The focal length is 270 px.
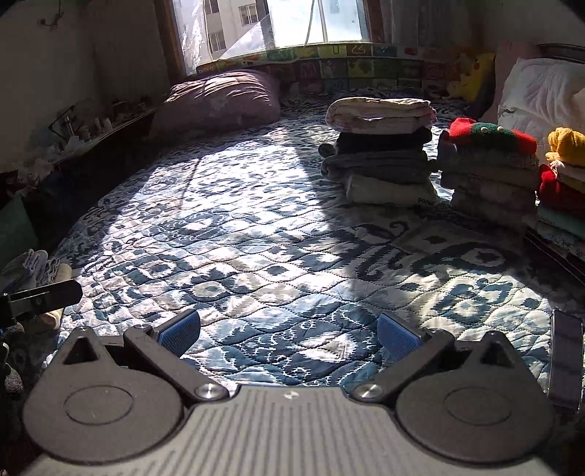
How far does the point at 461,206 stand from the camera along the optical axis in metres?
0.50

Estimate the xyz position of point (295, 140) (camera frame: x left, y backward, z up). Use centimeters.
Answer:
(-2.1, -99.1, 40.8)

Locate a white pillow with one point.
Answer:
(541, 95)

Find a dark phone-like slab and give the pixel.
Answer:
[567, 357]

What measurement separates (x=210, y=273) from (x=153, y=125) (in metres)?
1.23

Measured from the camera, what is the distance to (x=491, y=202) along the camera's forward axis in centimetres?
44.6

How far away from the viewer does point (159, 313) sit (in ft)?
1.31

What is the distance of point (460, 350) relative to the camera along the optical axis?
6.8 centimetres

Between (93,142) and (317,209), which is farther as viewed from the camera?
(93,142)

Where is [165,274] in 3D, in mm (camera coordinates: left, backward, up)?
(235, -476, -50)

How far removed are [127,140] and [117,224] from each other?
3.423 feet

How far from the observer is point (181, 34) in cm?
137.5

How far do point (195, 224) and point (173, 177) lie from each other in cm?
42.0

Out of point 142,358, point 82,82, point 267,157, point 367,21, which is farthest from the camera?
point 82,82

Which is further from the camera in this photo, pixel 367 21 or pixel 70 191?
pixel 367 21

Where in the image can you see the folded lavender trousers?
[35, 269]

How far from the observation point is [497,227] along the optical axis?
445 mm

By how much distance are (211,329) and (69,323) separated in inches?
12.90

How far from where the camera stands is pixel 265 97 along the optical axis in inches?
49.49

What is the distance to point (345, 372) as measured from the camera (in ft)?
0.97
